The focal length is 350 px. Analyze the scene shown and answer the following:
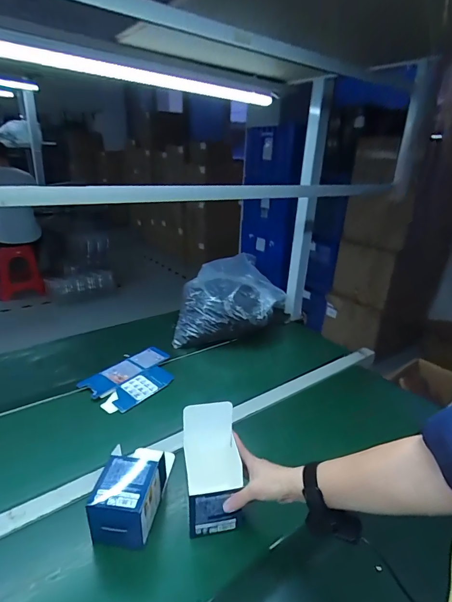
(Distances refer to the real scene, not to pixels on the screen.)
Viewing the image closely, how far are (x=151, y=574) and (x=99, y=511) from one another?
114 mm

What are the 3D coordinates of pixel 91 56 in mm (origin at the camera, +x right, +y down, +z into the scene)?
(-297, -542, 765)

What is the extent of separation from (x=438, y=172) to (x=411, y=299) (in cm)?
102.1

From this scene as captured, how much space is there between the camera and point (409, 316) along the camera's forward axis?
229.8 centimetres

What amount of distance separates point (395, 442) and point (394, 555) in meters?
0.314

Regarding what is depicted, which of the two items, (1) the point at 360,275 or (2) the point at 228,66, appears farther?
(1) the point at 360,275

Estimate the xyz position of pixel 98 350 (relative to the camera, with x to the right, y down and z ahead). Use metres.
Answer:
(-0.383, 0.149, 1.035)

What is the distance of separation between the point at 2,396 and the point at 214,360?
55.9 cm

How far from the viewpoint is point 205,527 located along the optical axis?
531mm

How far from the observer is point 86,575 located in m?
0.500

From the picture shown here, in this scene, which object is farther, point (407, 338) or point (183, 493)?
point (407, 338)

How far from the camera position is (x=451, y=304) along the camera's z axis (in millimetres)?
2242

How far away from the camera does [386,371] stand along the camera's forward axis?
7.642 feet

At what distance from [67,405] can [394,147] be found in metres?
1.978

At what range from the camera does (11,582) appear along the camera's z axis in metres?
0.478

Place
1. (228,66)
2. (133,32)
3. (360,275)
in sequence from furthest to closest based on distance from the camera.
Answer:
(360,275) → (228,66) → (133,32)

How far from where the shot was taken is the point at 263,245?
2722 millimetres

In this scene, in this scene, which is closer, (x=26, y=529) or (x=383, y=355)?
(x=26, y=529)

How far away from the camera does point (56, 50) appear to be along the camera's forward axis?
71.5cm

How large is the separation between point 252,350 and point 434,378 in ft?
2.531

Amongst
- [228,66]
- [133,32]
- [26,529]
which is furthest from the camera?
[228,66]

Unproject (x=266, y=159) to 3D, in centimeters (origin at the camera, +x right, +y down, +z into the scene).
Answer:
(31.7, -110.4, 269.0)

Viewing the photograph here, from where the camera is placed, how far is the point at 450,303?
2.242 meters
